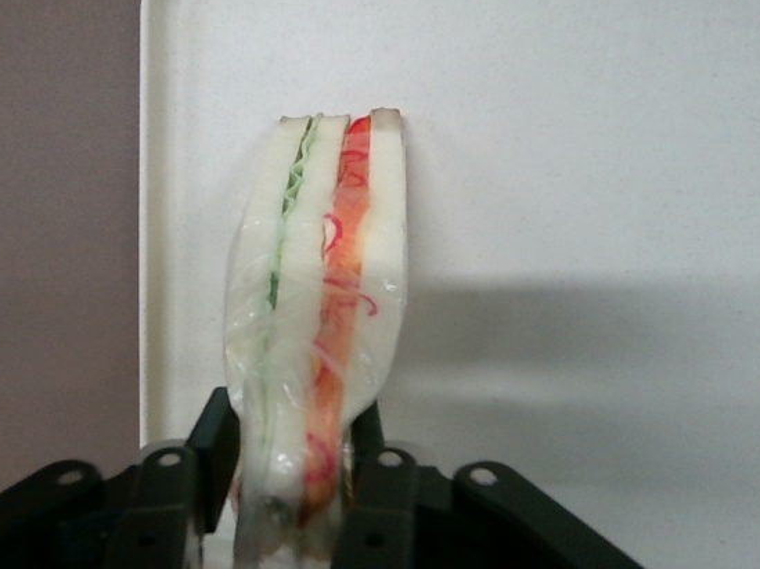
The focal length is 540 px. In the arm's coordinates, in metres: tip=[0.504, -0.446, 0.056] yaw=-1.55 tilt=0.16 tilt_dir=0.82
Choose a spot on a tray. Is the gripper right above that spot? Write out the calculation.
Tray: at (554, 112)
Going straight down, the gripper lands at: (296, 415)
Error right in the picture ≈ 0.089 m
Error up in the picture ≈ 0.098 m
Picture right, in the arm's axes = (cos(yaw), sin(yaw)) = (cos(-1.55), sin(-1.55)) = (0.021, -1.000)
Picture up, in the arm's axes = (-sin(yaw), cos(yaw)) = (1.000, 0.021)
Move = error right × picture right + error up × picture up = 0.089 × (0.021, -1.000) + 0.098 × (1.000, 0.021) = (0.100, -0.087) m
New position = tip + move = (0.504, -0.446) + (0.100, -0.087) = (0.604, -0.533) m
Length of the move = √(0.100² + (-0.087)²) = 0.133 m
Lined up (within 0.02 m)? 0.133 ≥ 0.02, so no
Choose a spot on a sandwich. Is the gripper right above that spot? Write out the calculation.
Sandwich: at (321, 280)
Going straight down, the gripper lands at: (296, 415)
Error right in the picture ≈ 0.011 m
Error up in the picture ≈ 0.045 m
Picture right, in the arm's axes = (cos(yaw), sin(yaw)) = (cos(-1.55), sin(-1.55)) = (0.021, -1.000)
Picture up, in the arm's axes = (-sin(yaw), cos(yaw)) = (1.000, 0.021)
Move = error right × picture right + error up × picture up = 0.011 × (0.021, -1.000) + 0.045 × (1.000, 0.021) = (0.045, -0.010) m
New position = tip + move = (0.504, -0.446) + (0.045, -0.010) = (0.549, -0.456) m
Length of the move = √(0.045² + (-0.010)²) = 0.046 m
Lined up (within 0.02 m)? 0.046 ≥ 0.02, so no
